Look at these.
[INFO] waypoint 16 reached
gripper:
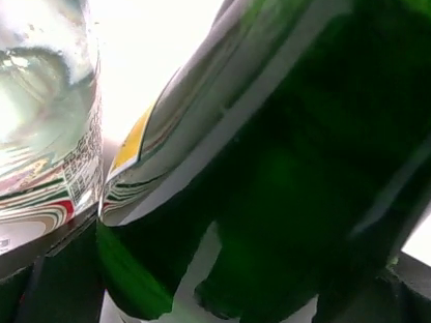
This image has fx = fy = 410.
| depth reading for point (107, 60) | 20.2 cm. |
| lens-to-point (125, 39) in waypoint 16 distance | 20.9 cm. |
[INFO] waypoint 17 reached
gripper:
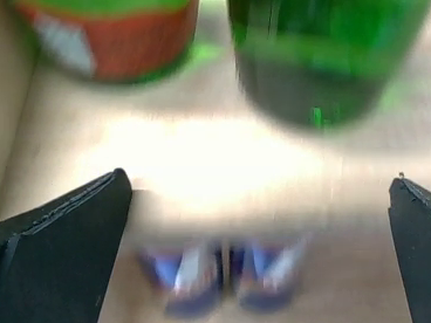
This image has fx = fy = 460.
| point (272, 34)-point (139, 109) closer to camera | Point (272, 34). |
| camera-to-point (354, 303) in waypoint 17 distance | 34.7 cm. |
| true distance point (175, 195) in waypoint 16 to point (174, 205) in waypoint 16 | 0.2 cm. |
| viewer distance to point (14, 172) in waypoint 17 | 16.6 cm. |
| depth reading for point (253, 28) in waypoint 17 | 15.0 cm. |
